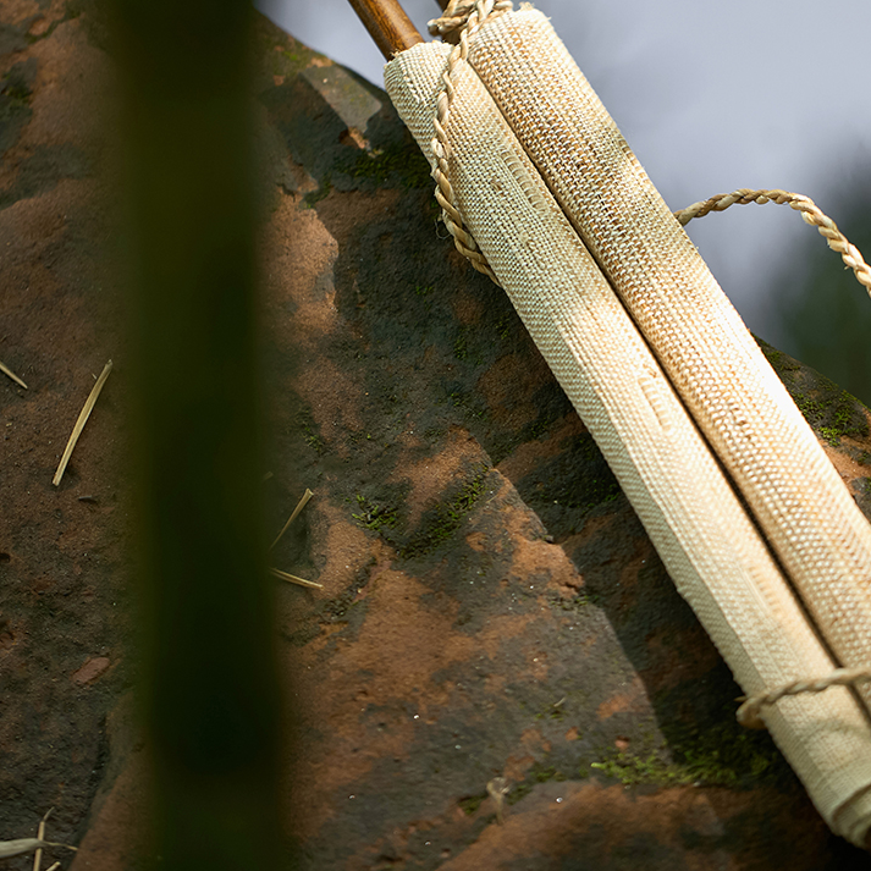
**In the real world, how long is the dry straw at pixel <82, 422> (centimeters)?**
Roughly 4.8 centimeters at its longest.

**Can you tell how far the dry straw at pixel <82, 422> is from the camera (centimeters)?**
The depth is 45.5 centimeters.

